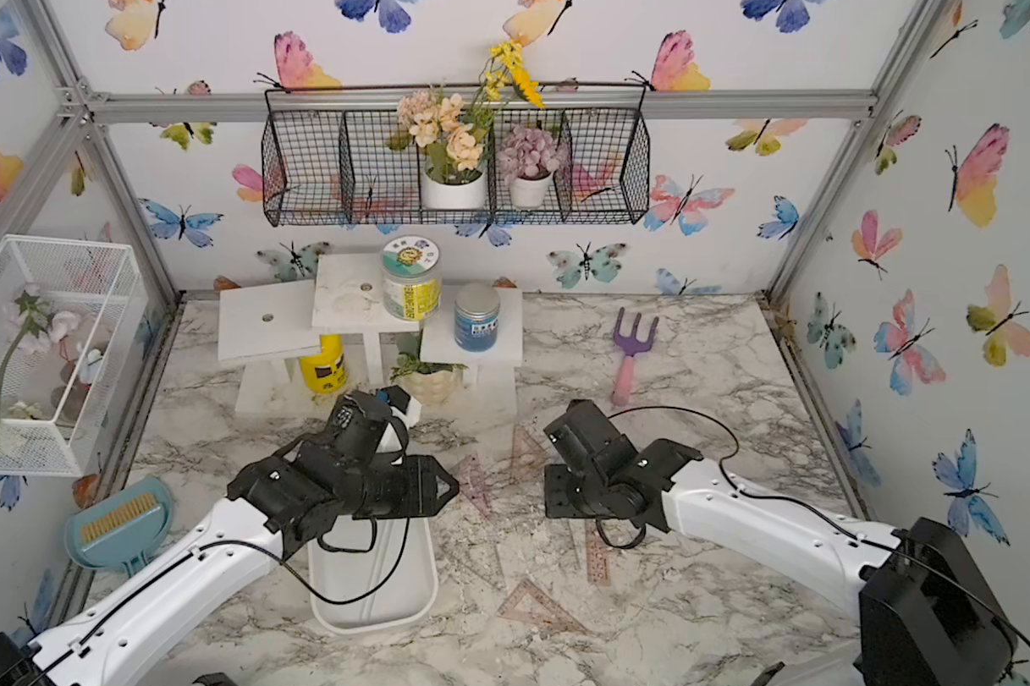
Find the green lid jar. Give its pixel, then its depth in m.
(412, 268), 0.834 m
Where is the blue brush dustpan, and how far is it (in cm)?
(113, 533), 92.0 cm
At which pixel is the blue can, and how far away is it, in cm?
(476, 307), 88.7 cm
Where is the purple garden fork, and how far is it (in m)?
(632, 344), 1.161 m
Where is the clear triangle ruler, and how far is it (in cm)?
(485, 558), 90.9 cm
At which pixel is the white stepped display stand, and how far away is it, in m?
(262, 330), 0.976 m
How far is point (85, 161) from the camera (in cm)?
99.8
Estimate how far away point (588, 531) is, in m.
0.937
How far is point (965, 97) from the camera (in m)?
0.938
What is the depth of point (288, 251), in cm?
120.6
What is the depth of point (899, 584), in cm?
43.6
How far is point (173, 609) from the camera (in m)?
0.461
